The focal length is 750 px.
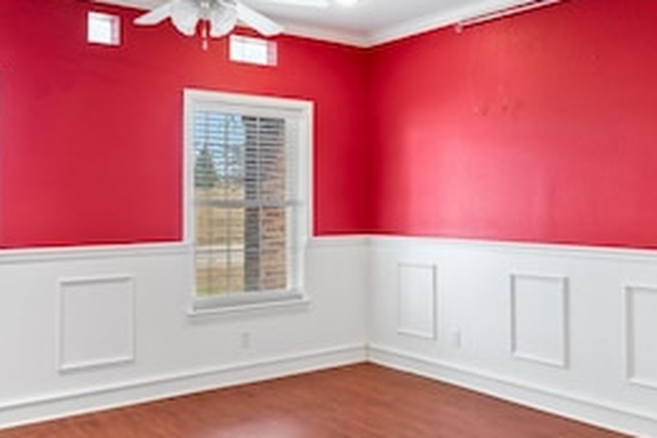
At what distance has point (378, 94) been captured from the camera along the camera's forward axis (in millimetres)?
6294

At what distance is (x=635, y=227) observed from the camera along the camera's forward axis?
4.20 m

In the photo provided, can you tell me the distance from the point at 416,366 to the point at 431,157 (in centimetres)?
164

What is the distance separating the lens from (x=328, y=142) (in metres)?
6.17

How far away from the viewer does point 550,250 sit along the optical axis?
4697 mm

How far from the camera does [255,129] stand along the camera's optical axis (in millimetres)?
5912

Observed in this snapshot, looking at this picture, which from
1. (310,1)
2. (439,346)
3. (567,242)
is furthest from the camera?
(439,346)

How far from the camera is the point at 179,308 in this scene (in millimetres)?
5437

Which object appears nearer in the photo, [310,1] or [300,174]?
[310,1]

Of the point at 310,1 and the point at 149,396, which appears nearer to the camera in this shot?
the point at 310,1

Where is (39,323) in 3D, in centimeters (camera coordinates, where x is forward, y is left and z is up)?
(493, 178, -66)

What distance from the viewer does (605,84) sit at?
436 centimetres

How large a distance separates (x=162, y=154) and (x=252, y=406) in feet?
6.06

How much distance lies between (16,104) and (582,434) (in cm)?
396

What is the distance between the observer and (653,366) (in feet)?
13.3

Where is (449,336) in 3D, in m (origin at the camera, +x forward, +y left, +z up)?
(5.50, -0.93, -0.88)

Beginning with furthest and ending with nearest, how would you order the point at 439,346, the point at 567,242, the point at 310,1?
1. the point at 439,346
2. the point at 567,242
3. the point at 310,1

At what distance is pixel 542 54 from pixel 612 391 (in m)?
2.20

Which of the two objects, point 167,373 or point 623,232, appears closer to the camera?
point 623,232

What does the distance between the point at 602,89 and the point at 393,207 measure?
2215 mm

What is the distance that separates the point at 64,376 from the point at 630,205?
3698 mm

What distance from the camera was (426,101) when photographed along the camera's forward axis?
5.77m

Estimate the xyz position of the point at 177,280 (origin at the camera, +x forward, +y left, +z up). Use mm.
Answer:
(5442, 1032, -439)
